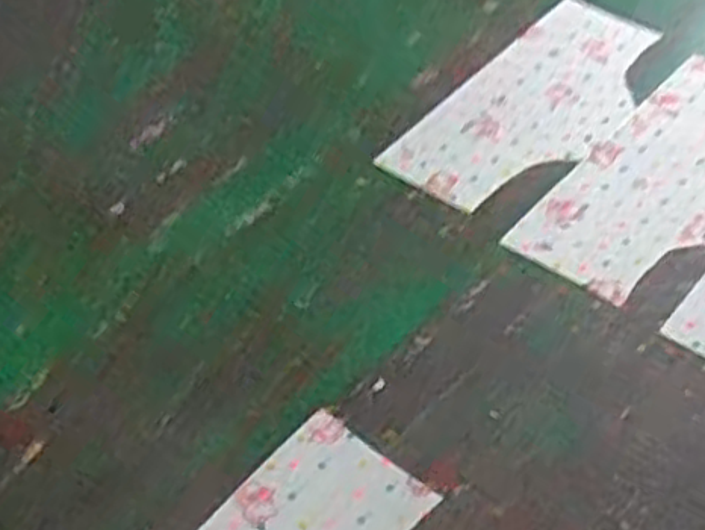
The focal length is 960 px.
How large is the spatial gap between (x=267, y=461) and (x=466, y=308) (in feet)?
0.645

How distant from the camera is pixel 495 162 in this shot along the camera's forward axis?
850 mm

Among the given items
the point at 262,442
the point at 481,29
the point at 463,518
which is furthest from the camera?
the point at 481,29

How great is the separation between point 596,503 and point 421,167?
0.358 meters

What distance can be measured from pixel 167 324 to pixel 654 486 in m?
0.392

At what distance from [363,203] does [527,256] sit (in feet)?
0.495

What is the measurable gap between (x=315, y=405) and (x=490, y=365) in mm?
133

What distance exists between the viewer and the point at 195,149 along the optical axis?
0.909 metres

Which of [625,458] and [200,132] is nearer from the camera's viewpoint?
[625,458]

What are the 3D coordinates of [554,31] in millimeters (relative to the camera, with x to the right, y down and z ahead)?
(203, -235, 961)

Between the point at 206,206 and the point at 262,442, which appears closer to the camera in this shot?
the point at 262,442

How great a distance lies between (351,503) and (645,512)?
0.195 m

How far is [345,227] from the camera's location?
81.3 cm

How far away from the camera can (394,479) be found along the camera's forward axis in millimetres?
651

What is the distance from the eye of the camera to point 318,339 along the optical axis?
0.751m

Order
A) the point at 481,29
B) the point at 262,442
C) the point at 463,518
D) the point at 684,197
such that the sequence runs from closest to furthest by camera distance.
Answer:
the point at 463,518 → the point at 262,442 → the point at 684,197 → the point at 481,29

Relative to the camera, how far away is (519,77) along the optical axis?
93.2cm

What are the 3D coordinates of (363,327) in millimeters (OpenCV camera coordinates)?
(9, 49, 746)

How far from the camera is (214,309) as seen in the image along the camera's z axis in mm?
783

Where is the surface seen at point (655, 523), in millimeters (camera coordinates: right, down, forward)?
(198, 169, 613)

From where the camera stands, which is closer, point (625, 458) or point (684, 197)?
point (625, 458)

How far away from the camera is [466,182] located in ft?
2.768

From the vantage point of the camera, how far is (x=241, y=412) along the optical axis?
2.370 feet
